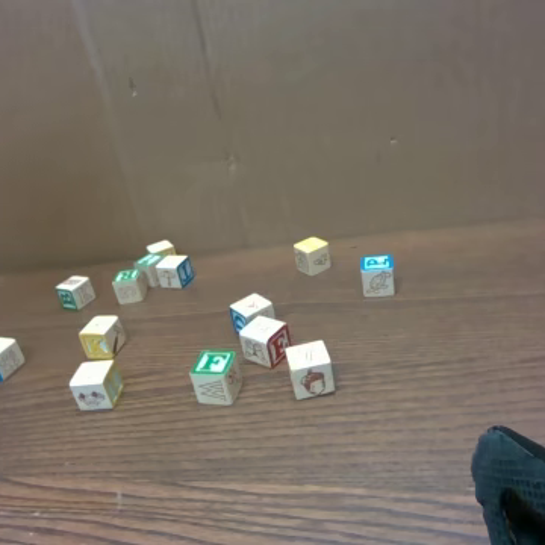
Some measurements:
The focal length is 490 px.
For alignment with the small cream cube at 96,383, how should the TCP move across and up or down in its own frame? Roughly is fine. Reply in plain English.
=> Aligning the claw with the small cream cube at 96,383 in gripper coordinates takes 12 centimetres left and 18 centimetres down.
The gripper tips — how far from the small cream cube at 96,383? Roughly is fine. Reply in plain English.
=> Measured at the fingertips, my distance to the small cream cube at 96,383 is 33 centimetres.
